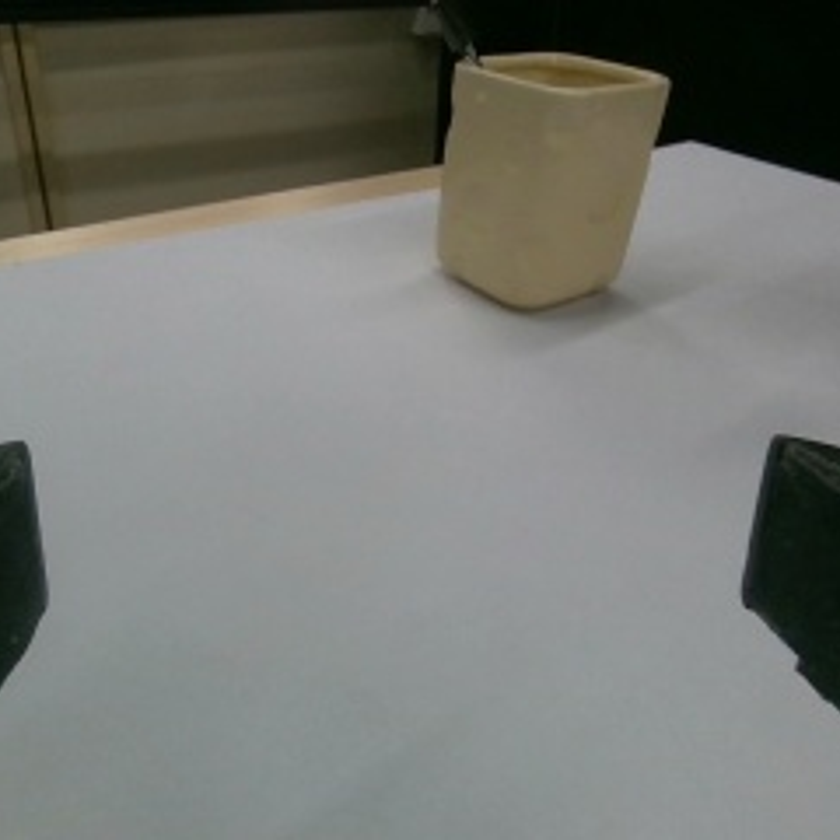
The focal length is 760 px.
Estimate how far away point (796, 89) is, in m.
1.00
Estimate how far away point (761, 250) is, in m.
0.47
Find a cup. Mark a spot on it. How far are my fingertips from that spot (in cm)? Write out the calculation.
Where the fingertips would meet: at (384, 471), depth ~ 11.4 cm
Cup: at (558, 113), depth ~ 33.0 cm
Forward = object depth - fingertip depth = 33.0 - 11.4 = 21.6 cm
Right of the fingertips ~ 9.4 cm
Down from the fingertips ~ -14.2 cm
Total distance = sqrt(forward**2 + right**2 + down**2) = sqrt(21.6**2 + 9.4**2 + (-14.2)**2) = 27.5 cm
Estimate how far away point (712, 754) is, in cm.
18.9
